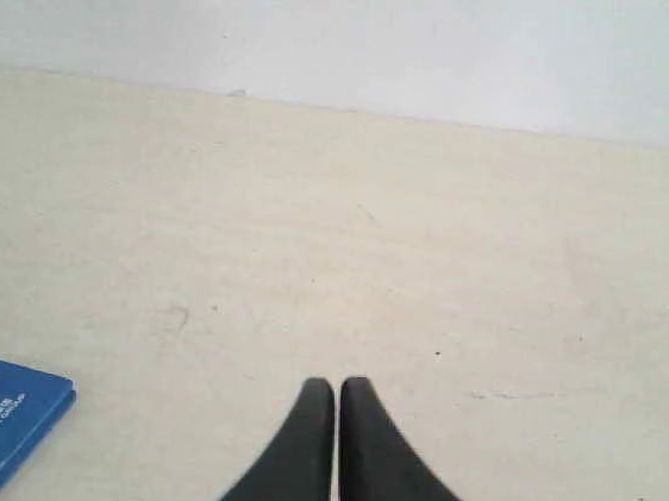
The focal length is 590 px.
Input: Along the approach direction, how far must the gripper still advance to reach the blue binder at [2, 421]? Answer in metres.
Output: 0.147 metres ahead.
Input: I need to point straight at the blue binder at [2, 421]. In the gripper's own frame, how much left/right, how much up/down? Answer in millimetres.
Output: It's 168 millimetres to the left and 106 millimetres down.
